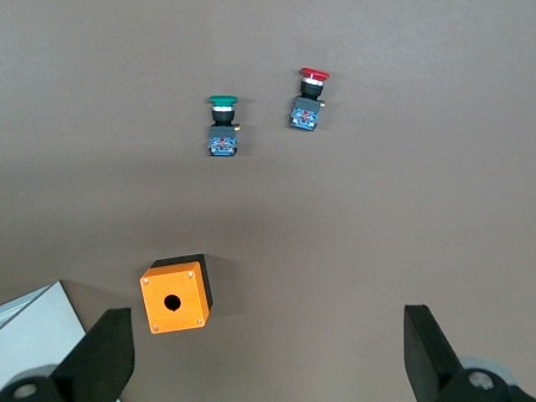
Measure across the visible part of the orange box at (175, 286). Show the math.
Physical span ≈ 9.4 cm
Endpoints: (171, 259), (182, 330)
Apparent span = √((182 − 171)² + (330 − 259)²) = 72 px
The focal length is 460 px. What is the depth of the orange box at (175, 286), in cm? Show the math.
Depth = focal length × physical span ÷ apparent span = 460 × 9.4 ÷ 72 = 60.1 cm
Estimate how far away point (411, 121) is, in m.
0.63
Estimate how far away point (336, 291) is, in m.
0.66
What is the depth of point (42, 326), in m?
0.58
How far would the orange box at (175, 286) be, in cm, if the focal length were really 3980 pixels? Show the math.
Depth = focal length × physical span ÷ apparent span = 3980 × 9.4 ÷ 72 = 519.6 cm
